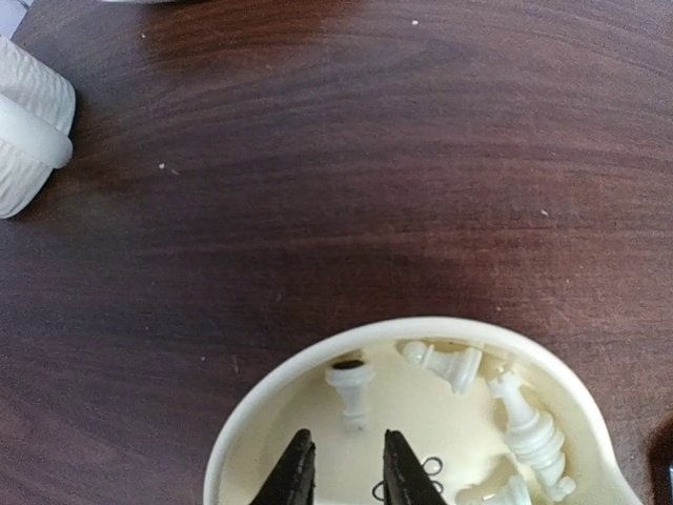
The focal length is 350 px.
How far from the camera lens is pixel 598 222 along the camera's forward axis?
125mm

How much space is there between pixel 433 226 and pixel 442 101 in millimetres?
59

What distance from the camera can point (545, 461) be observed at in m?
0.09

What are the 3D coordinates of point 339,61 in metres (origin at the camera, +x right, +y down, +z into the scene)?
(-0.003, -0.095, 0.149)

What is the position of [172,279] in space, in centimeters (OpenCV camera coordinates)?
(-7.3, 0.7, 13.8)

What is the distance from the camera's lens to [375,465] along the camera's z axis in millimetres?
108

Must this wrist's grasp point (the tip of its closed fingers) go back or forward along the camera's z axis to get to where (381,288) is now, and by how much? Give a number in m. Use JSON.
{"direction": "forward", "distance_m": 0.036}

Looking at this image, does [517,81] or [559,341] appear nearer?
[559,341]

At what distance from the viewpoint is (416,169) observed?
136mm

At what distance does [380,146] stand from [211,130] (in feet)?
0.26

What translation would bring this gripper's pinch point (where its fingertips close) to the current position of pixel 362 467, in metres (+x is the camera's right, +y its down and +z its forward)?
(0.004, 0.017, 0.015)

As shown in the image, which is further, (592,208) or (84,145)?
(84,145)

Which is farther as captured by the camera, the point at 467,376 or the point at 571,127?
the point at 571,127

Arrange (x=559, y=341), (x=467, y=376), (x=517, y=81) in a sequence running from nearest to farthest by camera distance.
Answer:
1. (x=467, y=376)
2. (x=559, y=341)
3. (x=517, y=81)

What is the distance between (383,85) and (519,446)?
153mm

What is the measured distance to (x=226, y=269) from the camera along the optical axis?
0.446ft

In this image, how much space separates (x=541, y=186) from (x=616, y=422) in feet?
0.35

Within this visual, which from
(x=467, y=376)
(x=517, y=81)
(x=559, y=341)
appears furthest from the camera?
(x=517, y=81)

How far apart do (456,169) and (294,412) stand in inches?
4.32

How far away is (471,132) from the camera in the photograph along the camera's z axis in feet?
0.45

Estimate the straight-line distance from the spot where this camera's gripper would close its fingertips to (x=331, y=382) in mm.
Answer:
21

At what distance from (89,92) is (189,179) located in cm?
11.9

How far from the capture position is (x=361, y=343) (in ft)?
0.30

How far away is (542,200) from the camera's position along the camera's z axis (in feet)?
0.42

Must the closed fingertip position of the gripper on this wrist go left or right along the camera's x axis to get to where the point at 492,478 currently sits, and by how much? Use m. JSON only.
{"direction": "right", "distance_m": 0.050}

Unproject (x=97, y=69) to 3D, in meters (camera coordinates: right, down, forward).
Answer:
(-0.164, -0.127, 0.170)

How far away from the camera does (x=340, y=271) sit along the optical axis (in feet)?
0.43
